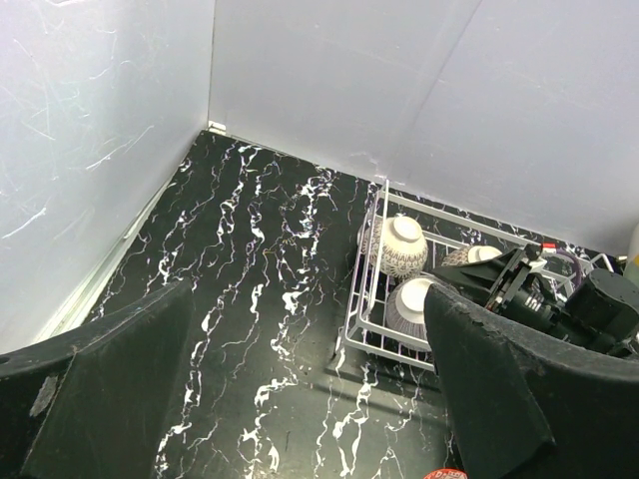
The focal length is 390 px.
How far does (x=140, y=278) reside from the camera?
0.557 m

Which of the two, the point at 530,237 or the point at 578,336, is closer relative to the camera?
the point at 578,336

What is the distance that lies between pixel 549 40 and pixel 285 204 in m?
0.516

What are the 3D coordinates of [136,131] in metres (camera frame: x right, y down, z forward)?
(-0.252, -0.159, 0.555)

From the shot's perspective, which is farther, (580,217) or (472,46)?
(580,217)

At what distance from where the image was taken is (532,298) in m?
0.489

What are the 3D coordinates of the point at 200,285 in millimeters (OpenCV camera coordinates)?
(-165, 64, 575)

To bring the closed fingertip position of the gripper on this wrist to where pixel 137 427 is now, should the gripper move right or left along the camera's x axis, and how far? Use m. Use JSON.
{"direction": "left", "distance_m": 0.045}

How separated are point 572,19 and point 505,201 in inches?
13.89

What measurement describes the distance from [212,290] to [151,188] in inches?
8.59

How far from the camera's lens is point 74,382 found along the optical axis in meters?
0.076

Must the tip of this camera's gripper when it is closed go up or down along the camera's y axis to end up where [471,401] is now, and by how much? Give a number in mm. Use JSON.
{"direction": "down", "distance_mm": 24}

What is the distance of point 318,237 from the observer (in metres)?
0.698

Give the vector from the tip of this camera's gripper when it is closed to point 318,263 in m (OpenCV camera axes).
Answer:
(0.011, 0.018, 0.509)

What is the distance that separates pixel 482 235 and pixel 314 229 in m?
0.374

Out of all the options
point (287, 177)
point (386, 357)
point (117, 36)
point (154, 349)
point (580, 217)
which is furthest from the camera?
point (580, 217)

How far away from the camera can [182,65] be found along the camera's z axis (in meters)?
0.624

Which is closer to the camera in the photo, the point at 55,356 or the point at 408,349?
the point at 55,356

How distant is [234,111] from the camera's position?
2.635 ft

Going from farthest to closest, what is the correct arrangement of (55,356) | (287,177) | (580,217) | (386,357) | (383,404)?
(580,217)
(287,177)
(386,357)
(383,404)
(55,356)

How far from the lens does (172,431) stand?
446mm

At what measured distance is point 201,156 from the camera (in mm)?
754

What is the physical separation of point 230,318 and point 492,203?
62.2cm

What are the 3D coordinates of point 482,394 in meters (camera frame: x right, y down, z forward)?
(0.043, 0.039, 0.098)

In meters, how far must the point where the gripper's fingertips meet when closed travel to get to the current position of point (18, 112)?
0.354

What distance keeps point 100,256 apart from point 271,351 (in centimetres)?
28.4

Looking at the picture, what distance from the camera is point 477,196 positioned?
2.772ft
